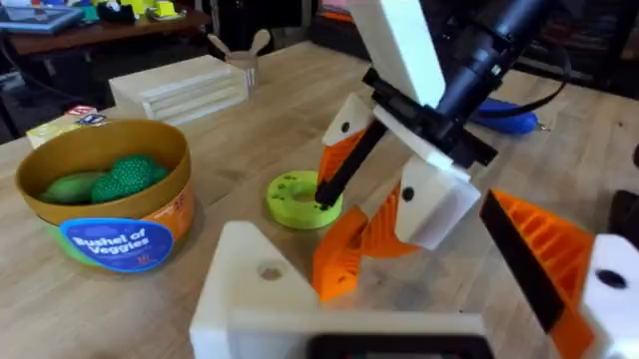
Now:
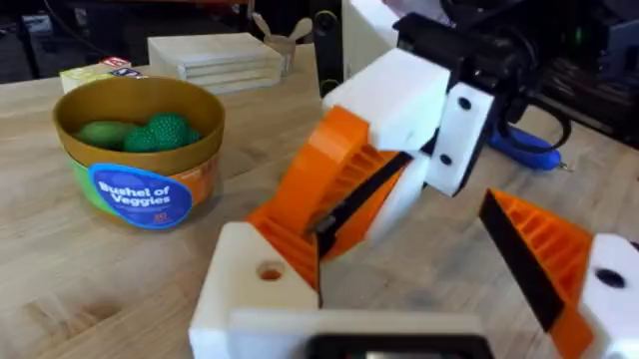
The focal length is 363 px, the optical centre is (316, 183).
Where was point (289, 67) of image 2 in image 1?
[254, 81]
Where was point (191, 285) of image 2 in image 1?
[184, 321]
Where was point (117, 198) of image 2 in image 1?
[95, 250]
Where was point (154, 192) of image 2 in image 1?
[130, 237]
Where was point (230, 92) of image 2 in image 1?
[199, 117]
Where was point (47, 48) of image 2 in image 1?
[23, 104]
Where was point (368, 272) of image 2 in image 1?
[360, 272]
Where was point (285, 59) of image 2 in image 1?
[249, 74]
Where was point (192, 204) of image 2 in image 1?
[173, 240]
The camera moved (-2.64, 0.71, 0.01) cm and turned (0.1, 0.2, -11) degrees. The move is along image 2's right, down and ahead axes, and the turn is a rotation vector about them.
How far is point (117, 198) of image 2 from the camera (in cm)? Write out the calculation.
Match in image 1: (95, 250)
Lens distortion: small
With the camera's turn undone = (95, 250) rotated by (-0.1, -0.2, 11) degrees = (84, 207)
Disparity in x = 84 - 117 = -33 px
Pixels from centre = 84 - 316 = -232 px
Depth = (focal length * move right - pixels from centre * move ahead) / disparity = (363 * (-2.64) - (-232) * 0.01) / (-33) = (-958.32 - (-2.32)) / (-33) = -956 / (-33) = 29.0 cm
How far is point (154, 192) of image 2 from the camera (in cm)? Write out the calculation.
Match in image 1: (130, 237)
Lens distortion: small
With the camera's turn undone = (130, 237) rotated by (-0.1, -0.2, 11) degrees = (121, 201)
Disparity in x = 121 - 154 = -33 px
Pixels from centre = 121 - 316 = -195 px
Depth = (focal length * move right - pixels from centre * move ahead) / disparity = (363 * (-2.64) - (-195) * 0.01) / (-33) = (-958.32 - (-1.95)) / (-33) = -956.37 / (-33) = 29.0 cm
